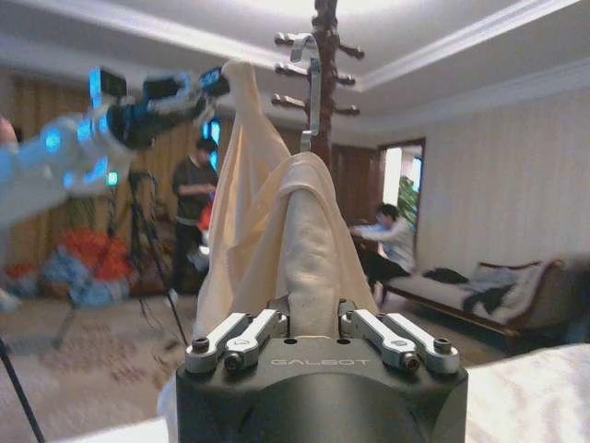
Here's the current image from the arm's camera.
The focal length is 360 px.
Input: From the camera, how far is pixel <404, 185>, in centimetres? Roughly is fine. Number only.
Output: 502
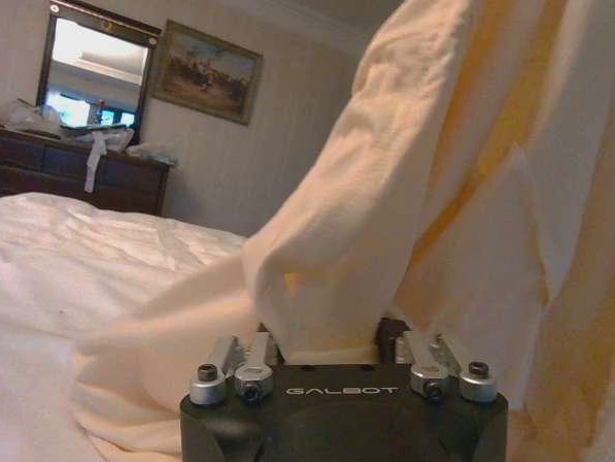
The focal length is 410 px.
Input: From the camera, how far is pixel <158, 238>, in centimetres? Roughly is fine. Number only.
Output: 103
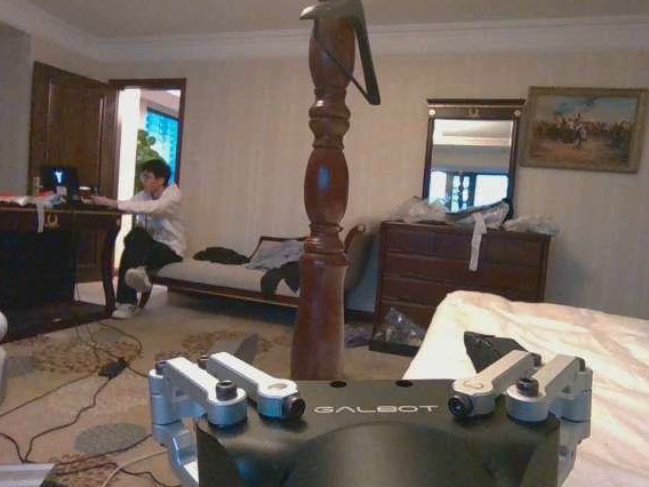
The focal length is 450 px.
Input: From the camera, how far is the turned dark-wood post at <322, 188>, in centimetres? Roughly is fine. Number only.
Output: 79
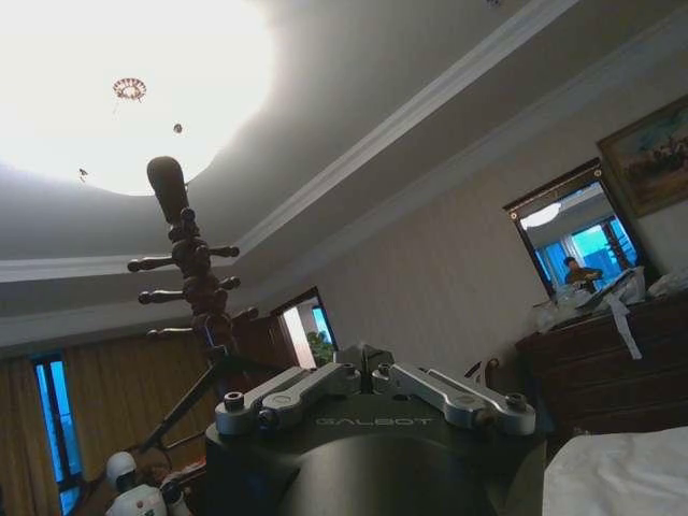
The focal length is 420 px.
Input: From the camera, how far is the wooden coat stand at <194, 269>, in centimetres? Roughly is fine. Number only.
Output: 97
